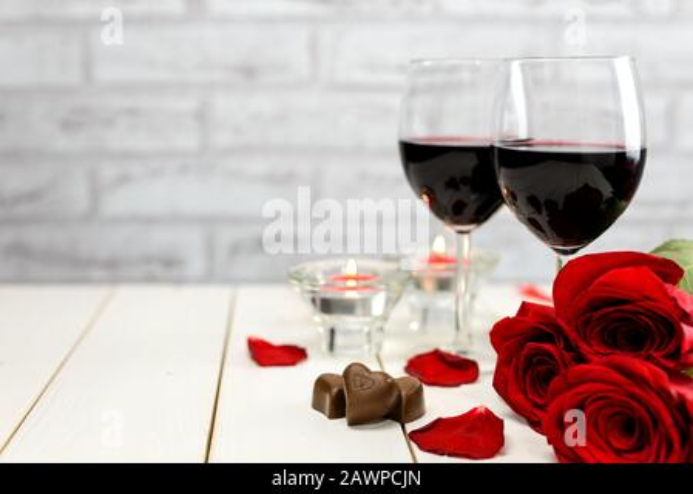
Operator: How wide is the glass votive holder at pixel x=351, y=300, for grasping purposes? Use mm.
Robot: Roughly 67 millimeters.
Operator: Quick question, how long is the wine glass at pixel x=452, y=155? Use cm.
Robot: Best guess, 18.0 centimeters.
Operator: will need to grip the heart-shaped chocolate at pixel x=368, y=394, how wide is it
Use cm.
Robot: I'd say 2.9 centimeters.
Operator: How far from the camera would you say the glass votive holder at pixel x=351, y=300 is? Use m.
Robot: The camera is 0.998 meters from the glass votive holder at pixel x=351, y=300.
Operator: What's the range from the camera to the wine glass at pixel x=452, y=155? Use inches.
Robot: Somewhere near 39.1 inches.
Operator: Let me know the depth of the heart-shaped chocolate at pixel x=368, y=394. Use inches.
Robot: Around 34.3 inches.
